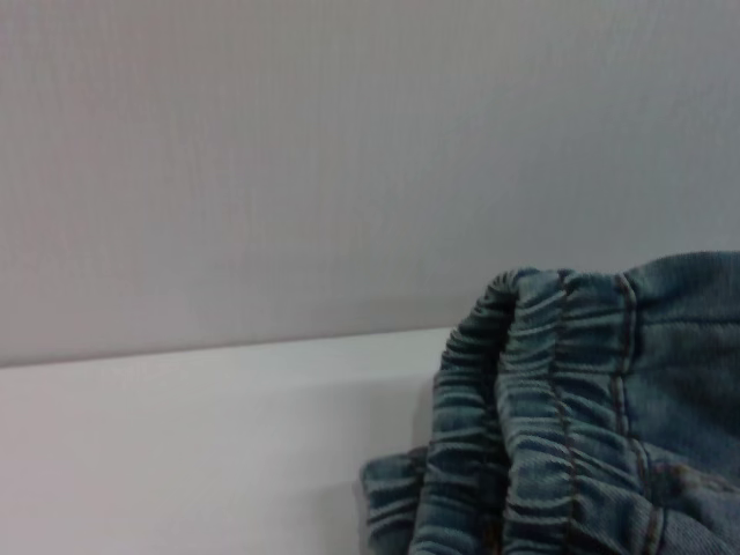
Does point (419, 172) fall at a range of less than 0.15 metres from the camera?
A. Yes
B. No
B.
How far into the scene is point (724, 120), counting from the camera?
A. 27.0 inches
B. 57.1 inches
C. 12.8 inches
C.
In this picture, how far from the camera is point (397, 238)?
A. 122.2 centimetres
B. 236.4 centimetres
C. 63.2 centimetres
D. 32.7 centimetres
D.
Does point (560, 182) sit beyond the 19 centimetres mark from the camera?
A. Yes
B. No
A.
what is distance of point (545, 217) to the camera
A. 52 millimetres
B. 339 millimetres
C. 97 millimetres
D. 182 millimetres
B.
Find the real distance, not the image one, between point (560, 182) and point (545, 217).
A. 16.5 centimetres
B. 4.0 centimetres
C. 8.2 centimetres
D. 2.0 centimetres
D.
